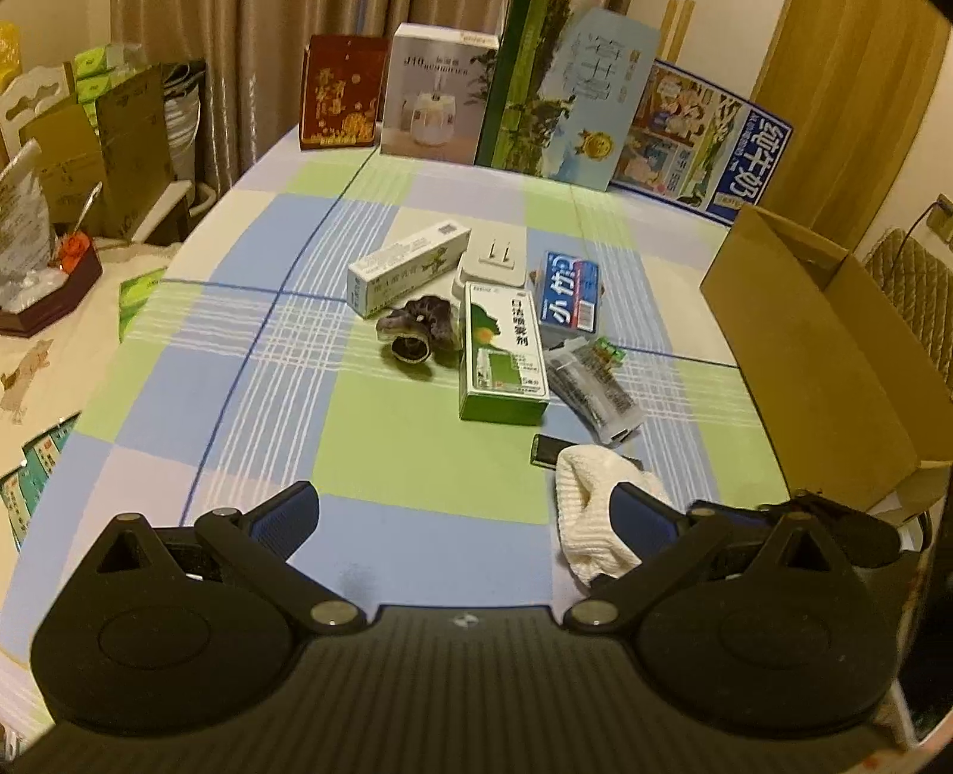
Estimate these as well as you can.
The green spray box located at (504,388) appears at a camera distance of 286 millimetres.
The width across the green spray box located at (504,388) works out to 56 millimetres.
